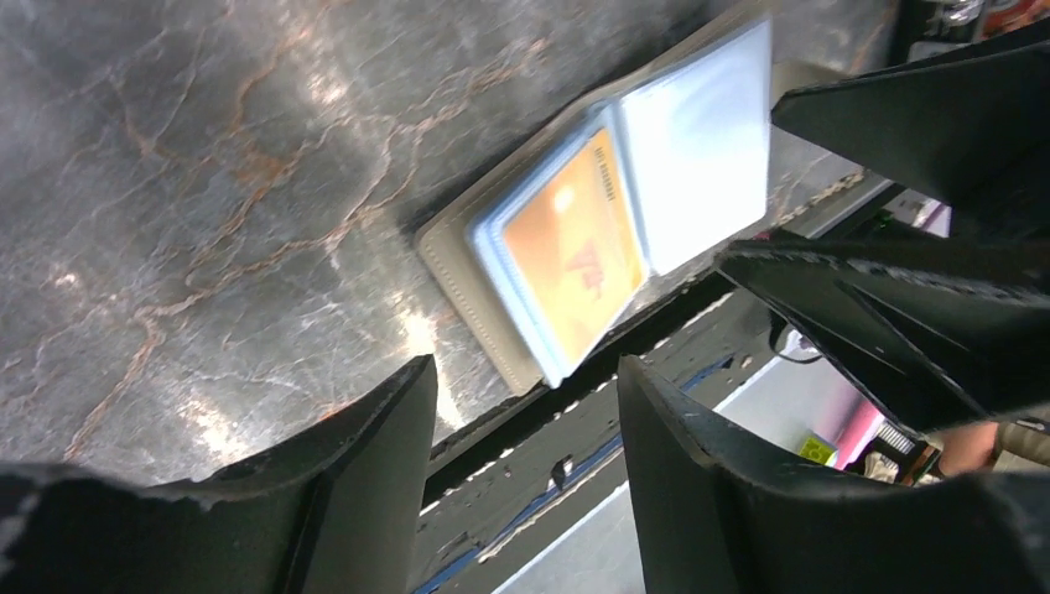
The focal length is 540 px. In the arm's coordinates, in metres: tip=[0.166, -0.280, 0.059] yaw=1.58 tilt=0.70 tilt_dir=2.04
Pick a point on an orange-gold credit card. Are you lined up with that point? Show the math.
Orange-gold credit card: pixel (570, 241)
Spot straight below the gripper: (441, 290)
Gap right in the picture ≈ 0.047 m
Gap up in the picture ≈ 0.009 m
Picture right, in the arm's axes = (cos(yaw), sin(yaw)) = (cos(1.58), sin(1.58)) = (-0.009, 1.000)
Picture up, in the arm's axes = (-sin(yaw), cos(yaw)) = (-1.000, -0.009)
Move = gap right × picture right + gap up × picture up = 0.047 × (-0.009, 1.000) + 0.009 × (-1.000, -0.009) = (-0.009, 0.047) m
Target = tip + move = (0.166, -0.280) + (-0.009, 0.047) = (0.157, -0.233) m
Length of the move = √((-0.009)² + 0.047²) = 0.048 m
Lined up (within 0.02 m)? 0.048 ≥ 0.02, so no
